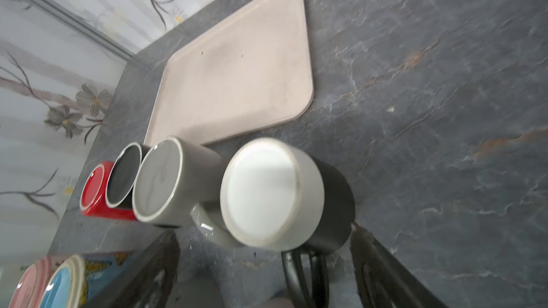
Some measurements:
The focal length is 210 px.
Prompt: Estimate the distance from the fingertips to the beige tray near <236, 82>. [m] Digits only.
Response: 0.295

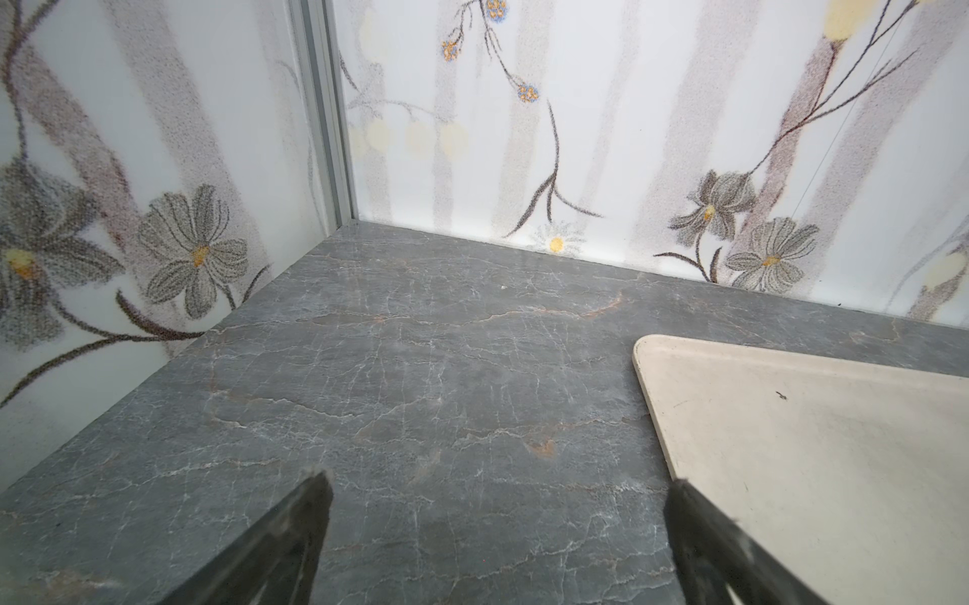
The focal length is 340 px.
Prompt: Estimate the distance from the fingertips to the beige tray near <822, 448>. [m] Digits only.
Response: 0.274

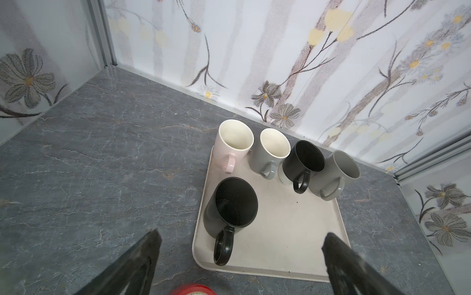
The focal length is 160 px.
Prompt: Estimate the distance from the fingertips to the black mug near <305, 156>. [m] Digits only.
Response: 0.380

